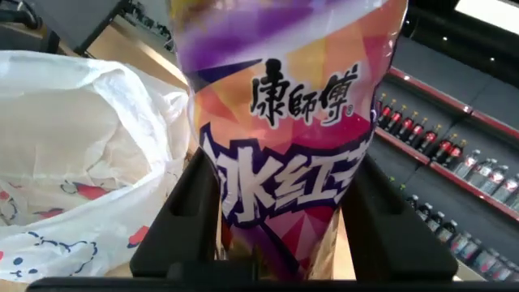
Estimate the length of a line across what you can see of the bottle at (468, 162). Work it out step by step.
Actual size ~ 19.3 cm
Opposite edges: (457, 175), (480, 151)
Apparent size = sqrt((480 - 457)**2 + (175 - 151)**2) = 33 px
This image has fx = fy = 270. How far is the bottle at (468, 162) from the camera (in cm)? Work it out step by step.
Depth = focal length * actual size / apparent size = 270 * 19.3 / 33 = 157.9 cm
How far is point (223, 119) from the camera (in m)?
0.068
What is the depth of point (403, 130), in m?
1.789
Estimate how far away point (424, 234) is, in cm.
7.2
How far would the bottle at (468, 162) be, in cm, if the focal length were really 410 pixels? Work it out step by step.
Depth = focal length * actual size / apparent size = 410 * 19.3 / 33 = 239.8 cm
